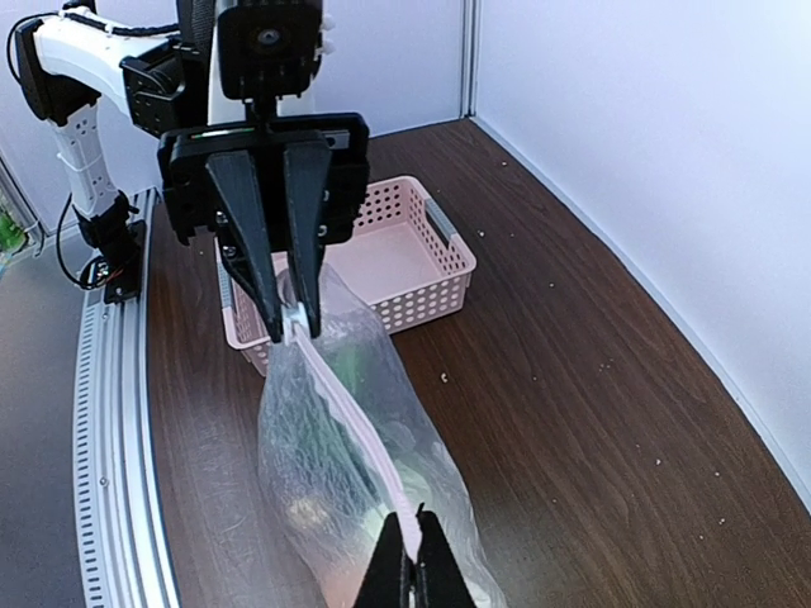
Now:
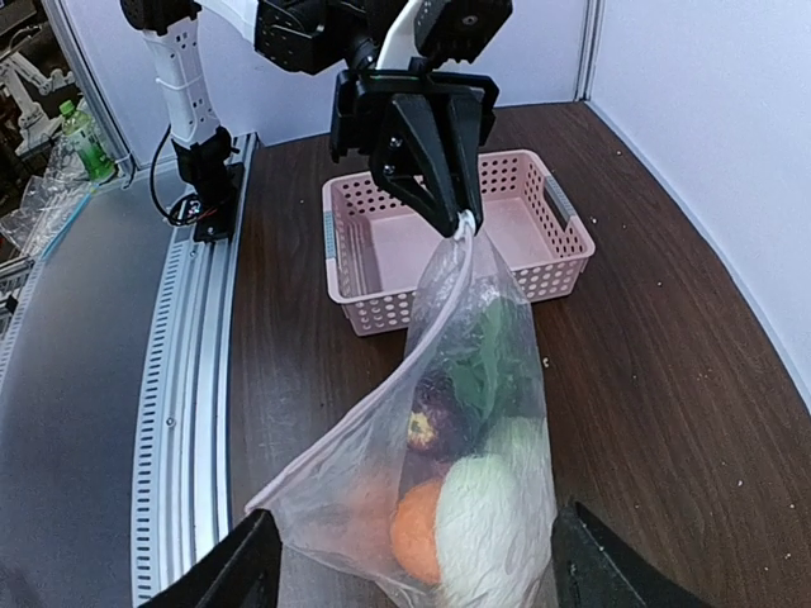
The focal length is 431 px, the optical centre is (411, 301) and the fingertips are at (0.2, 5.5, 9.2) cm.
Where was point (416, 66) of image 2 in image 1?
[251, 113]
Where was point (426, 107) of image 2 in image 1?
[249, 166]
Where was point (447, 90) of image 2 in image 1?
[284, 139]
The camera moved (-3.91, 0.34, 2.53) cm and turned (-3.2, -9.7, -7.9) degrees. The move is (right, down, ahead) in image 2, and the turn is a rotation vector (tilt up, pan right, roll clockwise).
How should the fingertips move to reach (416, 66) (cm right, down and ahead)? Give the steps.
Same point in image 1: (251, 113)
Lens distortion: too large to triangulate
Estimated depth ≈ 23.3 cm
Right of the camera ≈ 0.3 cm
Down from the camera ≈ -14.1 cm
From the fingertips = (right, down, depth) − fingertips = (0.3, -14.1, 23.3) − (0.2, 5.5, 9.2) = (0.1, -19.6, 14.1) cm
Is that point where the fingertips would close? no
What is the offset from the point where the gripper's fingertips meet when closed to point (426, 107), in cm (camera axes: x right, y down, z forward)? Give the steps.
Same point in image 1: (249, 166)
Lens distortion: too large to triangulate
Estimated depth ≈ 21.5 cm
Right of the camera ≈ 0.8 cm
Down from the camera ≈ -10.4 cm
From the fingertips = (right, down, depth) − fingertips = (0.8, -10.4, 21.5) − (0.2, 5.5, 9.2) = (0.6, -15.9, 12.3) cm
Is that point where the fingertips would close? no
